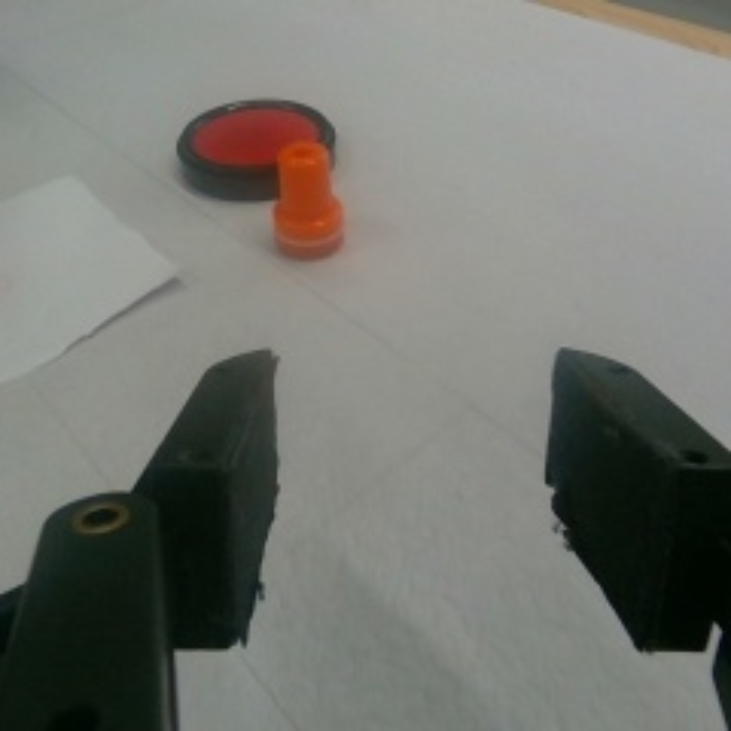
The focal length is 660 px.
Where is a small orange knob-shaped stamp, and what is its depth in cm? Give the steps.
Position in the image: (309, 208)
Edge pixels: (309, 141), (309, 257)
Size in pixels = 257 - 141 = 116 px
Physical size: about 4.1 cm
Distance from the camera = focal length * physical size / size in pixels = 660 * 4.1 / 116 = 23.3 cm
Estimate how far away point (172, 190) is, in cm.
28.4
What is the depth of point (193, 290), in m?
0.236
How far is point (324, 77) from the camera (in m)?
0.363
